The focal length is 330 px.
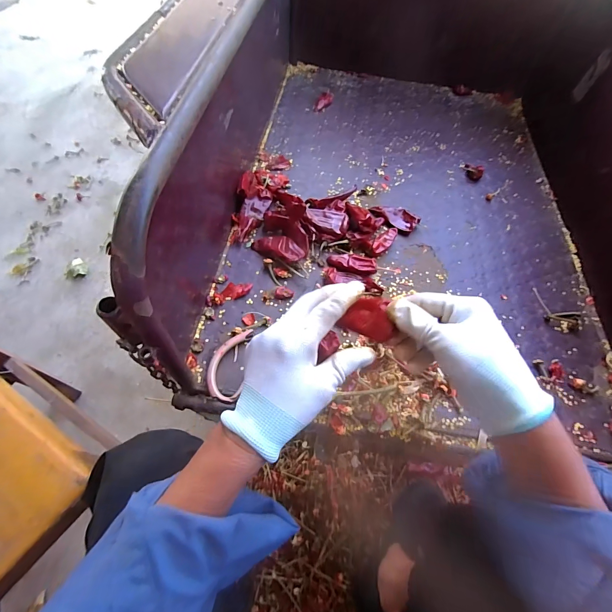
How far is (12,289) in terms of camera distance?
0.860 metres

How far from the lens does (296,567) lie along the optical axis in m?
0.578

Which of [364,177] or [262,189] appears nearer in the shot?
[262,189]

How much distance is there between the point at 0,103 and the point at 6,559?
162.0cm

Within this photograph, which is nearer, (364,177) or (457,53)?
(364,177)

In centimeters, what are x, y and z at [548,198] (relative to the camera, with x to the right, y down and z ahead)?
(42.9, -19.1, 58.2)

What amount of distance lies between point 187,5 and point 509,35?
68.2 cm

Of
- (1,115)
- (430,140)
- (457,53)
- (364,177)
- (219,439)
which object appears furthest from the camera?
(1,115)

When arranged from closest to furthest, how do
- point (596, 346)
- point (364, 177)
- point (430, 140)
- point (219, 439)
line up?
point (219, 439)
point (596, 346)
point (364, 177)
point (430, 140)

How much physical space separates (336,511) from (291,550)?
10.1 centimetres

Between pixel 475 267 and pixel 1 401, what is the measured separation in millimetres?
615

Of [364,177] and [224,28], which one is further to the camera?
[364,177]

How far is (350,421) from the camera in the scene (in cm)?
36.8

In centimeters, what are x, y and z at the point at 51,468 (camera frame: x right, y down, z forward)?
(-24.1, 15.4, 31.3)

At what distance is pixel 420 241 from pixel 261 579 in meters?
0.639

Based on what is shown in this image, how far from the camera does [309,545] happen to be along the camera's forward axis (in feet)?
1.924

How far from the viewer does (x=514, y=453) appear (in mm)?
243

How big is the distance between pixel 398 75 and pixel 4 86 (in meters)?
1.520

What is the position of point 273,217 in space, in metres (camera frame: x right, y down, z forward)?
(-0.047, -0.128, 0.479)

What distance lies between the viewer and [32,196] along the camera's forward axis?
3.343ft

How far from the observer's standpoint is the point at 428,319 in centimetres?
28.3

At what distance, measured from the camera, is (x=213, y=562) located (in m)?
0.241

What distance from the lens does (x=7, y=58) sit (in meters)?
1.376
